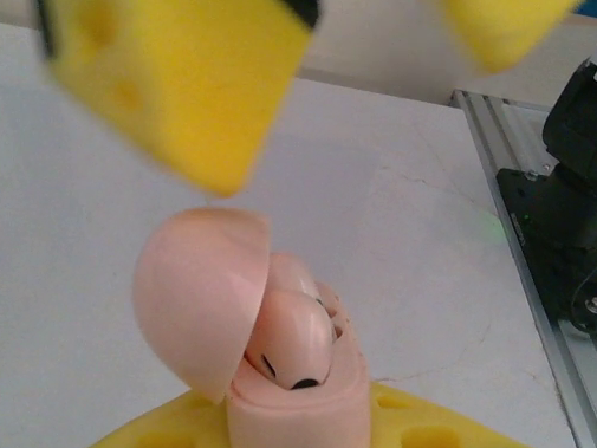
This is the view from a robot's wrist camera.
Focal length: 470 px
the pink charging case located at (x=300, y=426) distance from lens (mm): 55
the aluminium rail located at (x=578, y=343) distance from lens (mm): 343
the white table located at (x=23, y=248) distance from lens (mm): 331
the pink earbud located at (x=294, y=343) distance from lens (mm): 59
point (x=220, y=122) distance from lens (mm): 71
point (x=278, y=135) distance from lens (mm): 501
